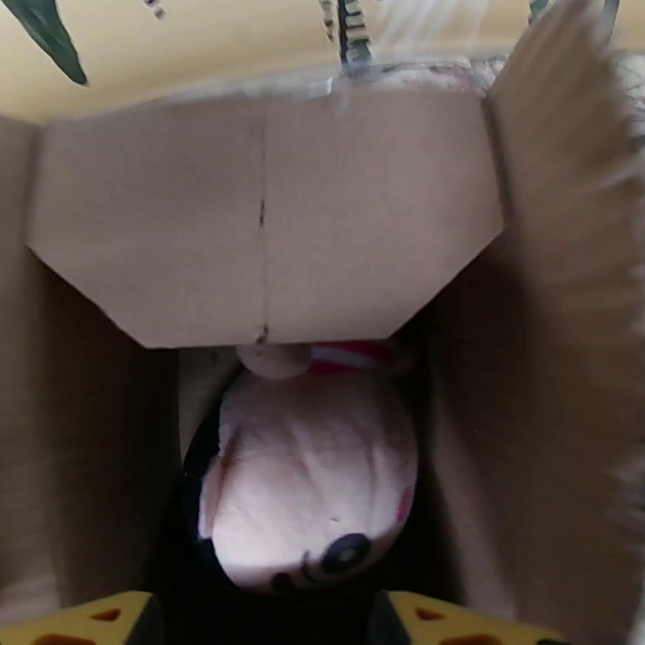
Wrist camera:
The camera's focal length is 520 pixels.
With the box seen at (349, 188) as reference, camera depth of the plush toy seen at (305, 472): farther.
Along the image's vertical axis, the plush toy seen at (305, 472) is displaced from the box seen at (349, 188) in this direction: down.
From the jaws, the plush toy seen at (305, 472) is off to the right as seen in the photo.
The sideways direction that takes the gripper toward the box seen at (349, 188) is right.
